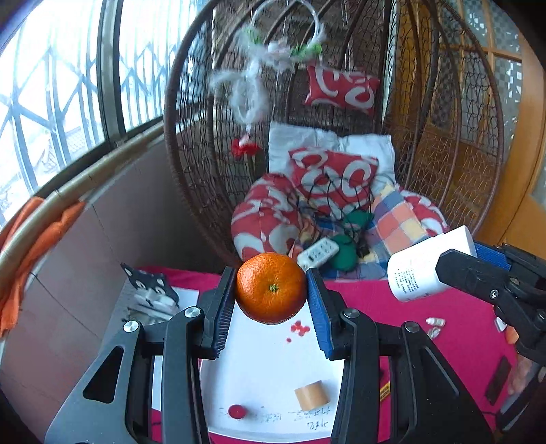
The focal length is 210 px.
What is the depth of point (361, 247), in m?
0.628
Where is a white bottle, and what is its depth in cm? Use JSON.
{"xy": [423, 265], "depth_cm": 8.8}
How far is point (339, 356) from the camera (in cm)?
6.2
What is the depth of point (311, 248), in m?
0.541
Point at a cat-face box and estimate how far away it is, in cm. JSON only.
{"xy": [150, 294], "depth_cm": 36.6}
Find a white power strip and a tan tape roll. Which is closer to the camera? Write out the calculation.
White power strip: at (317, 254), depth ≈ 52.9 cm
Tan tape roll: at (312, 394), depth ≈ 25.5 cm
Comparison: 25.5 < 52.9
Answer: tan tape roll
